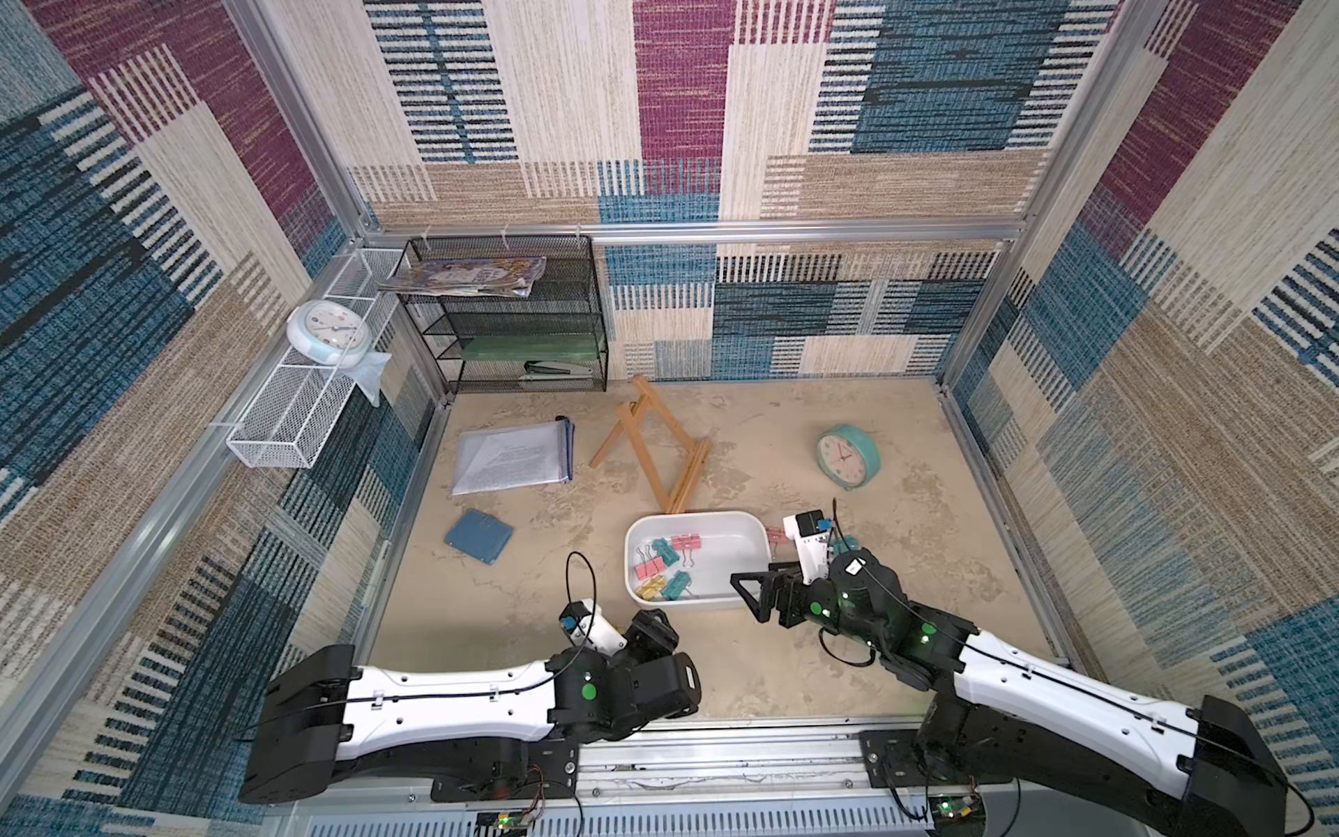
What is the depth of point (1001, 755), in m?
0.598
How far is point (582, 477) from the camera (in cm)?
106.7
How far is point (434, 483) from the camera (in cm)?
106.5
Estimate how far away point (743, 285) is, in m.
1.073
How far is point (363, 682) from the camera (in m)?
0.452
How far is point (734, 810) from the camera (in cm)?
71.8
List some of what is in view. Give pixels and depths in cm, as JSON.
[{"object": "black wire mesh shelf", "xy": [536, 340], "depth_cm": 115.0}, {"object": "magazine on shelf top", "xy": [457, 276], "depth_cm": 89.1}, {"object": "clear zip document pouch", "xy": [541, 453], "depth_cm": 108.9}, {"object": "green folder on shelf", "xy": [564, 348], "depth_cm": 102.5}]
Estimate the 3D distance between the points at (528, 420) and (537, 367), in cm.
12.3
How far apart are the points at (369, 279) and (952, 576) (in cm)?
115.6
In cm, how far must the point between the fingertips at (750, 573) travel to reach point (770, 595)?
10.1
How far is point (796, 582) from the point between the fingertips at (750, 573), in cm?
11.2
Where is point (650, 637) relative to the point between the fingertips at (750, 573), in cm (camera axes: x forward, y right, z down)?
-9.3, -14.2, 5.8
